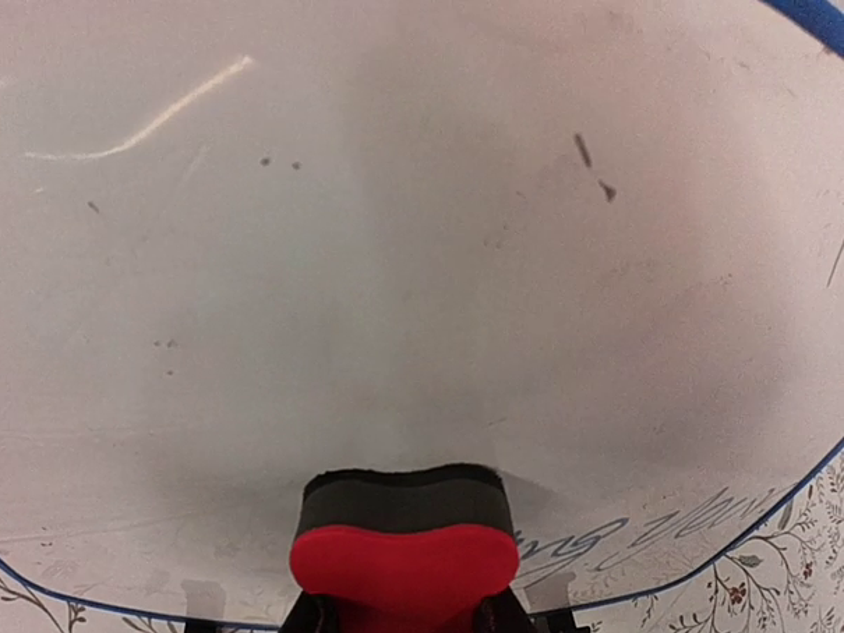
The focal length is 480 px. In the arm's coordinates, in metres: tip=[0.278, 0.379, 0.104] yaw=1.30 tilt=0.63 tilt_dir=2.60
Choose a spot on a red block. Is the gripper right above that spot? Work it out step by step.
Red block: pixel (406, 561)
Going straight down, the gripper lands at: (406, 575)
Offset right in the image ≈ -0.005 m
Offset up in the image ≈ 0.012 m
Image right, in the arm's axes = (cos(yaw), sin(yaw)) = (cos(1.30), sin(1.30)) = (0.267, 0.964)
Image up, in the arm's axes = (-sin(yaw), cos(yaw)) = (-0.964, 0.267)
Move = offset right × image right + offset up × image up = -0.005 × (0.267, 0.964) + 0.012 × (-0.964, 0.267) = (-0.013, -0.002) m
Target = tip + move = (0.278, 0.379) + (-0.013, -0.002) = (0.265, 0.377) m
Distance to move = √((-0.013)² + (-0.002)²) = 0.013 m
Lined up (within 0.02 m)? 0.013 < 0.02, so yes
